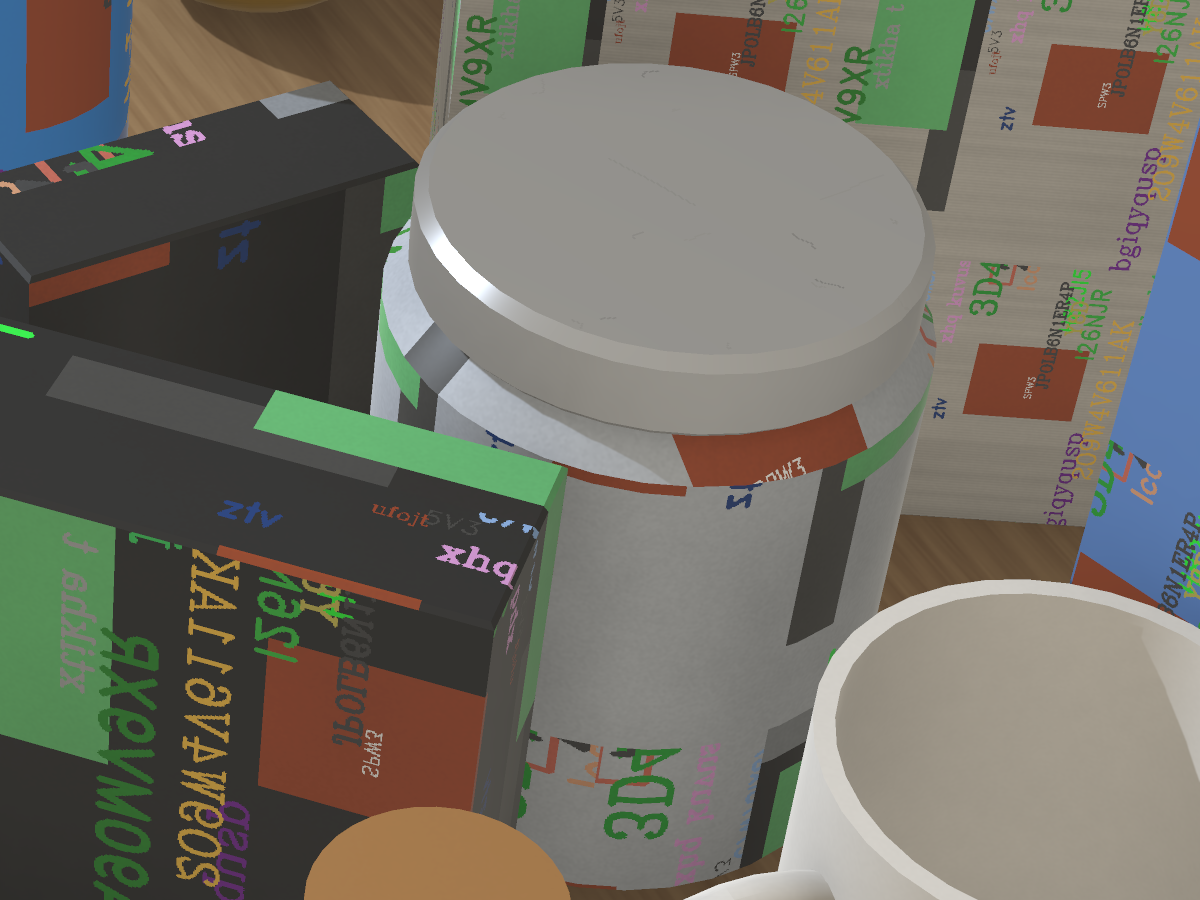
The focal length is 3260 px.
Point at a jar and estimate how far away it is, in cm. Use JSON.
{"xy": [684, 423], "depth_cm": 46.8}
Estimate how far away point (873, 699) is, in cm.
45.6
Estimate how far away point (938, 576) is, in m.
0.603
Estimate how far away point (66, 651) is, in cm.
46.4
